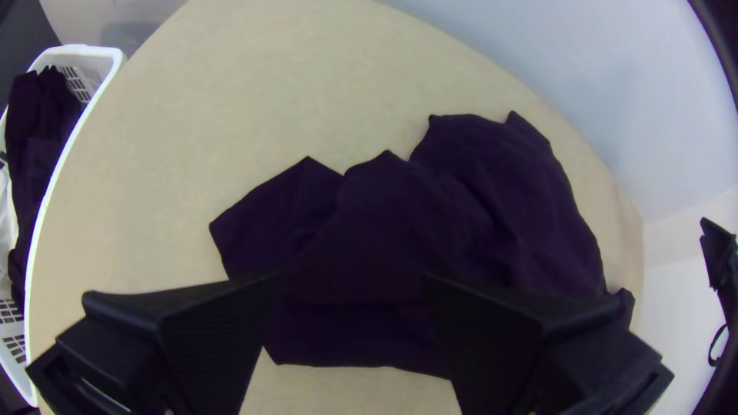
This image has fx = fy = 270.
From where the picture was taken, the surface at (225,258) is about 185 mm away.
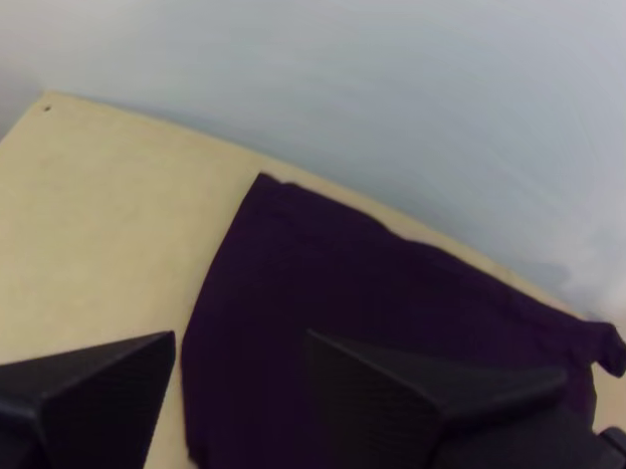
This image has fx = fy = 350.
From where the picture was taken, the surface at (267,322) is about 241 mm away.
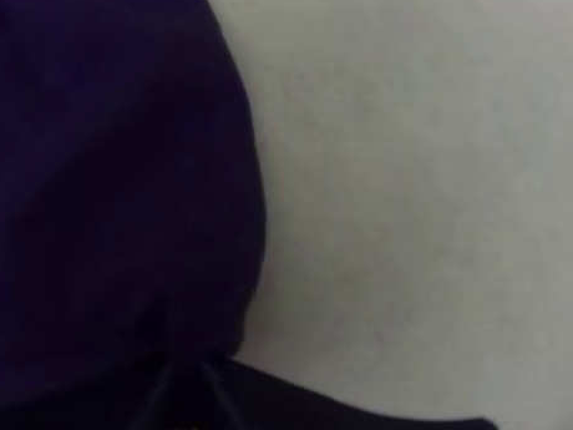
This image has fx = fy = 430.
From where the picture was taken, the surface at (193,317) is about 117 mm away.
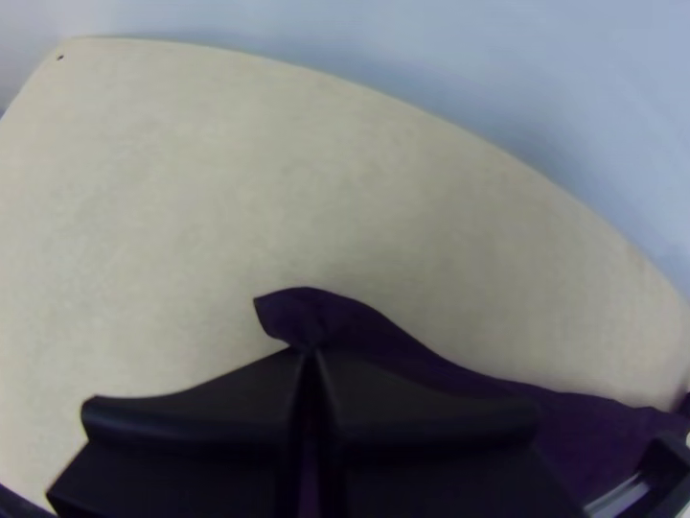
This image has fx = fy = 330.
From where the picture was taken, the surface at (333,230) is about 171 mm away.
